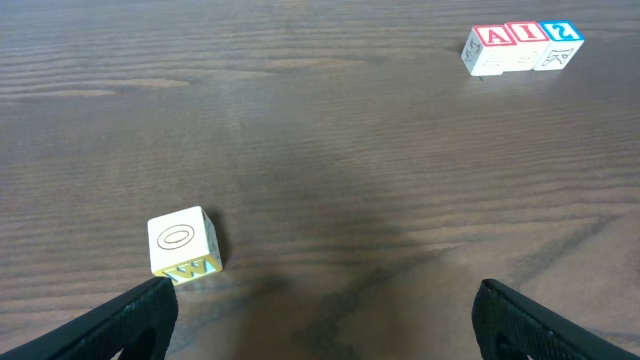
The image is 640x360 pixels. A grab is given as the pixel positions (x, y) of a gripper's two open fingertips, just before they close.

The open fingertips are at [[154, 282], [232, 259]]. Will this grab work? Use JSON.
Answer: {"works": true}

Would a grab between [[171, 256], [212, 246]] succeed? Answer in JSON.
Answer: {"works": false, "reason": "too_narrow"}

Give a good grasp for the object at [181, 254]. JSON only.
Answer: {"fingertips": [[146, 265], [236, 238]]}

